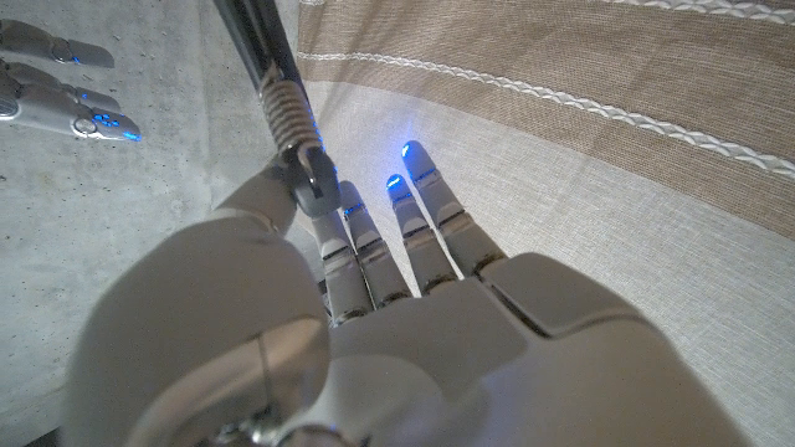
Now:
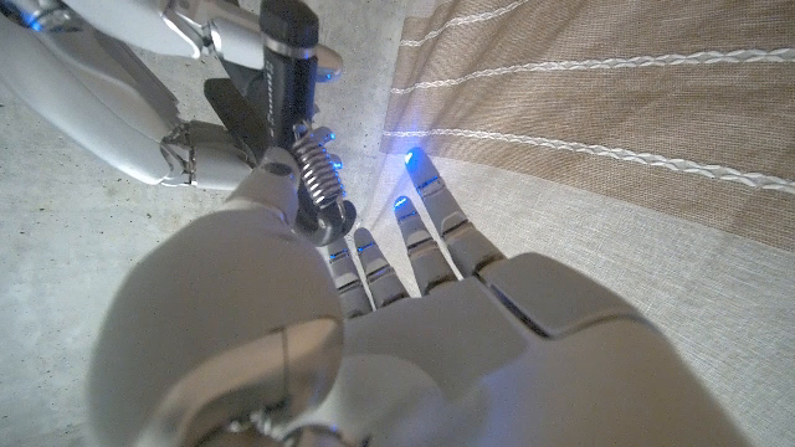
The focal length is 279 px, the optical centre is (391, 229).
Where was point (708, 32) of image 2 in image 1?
out of view
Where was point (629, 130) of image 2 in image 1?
[527, 64]
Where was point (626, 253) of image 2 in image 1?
[521, 176]
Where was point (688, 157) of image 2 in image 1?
[568, 90]
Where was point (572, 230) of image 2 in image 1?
[482, 158]
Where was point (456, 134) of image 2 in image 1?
[377, 60]
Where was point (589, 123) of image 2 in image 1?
[497, 54]
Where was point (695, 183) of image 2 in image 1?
[570, 114]
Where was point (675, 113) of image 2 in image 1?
[562, 49]
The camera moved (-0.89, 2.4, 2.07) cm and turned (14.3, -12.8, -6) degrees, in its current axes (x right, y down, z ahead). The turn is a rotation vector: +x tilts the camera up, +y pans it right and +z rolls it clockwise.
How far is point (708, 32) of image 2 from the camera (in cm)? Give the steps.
Match in image 1: out of view, so can't triangulate
Estimated depth: about 30.7 cm
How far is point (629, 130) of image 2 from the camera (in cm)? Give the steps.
Match in image 1: (527, 64)
Lens distortion: small, but non-square pixels can throw off triangulation
Estimated depth: about 36.0 cm
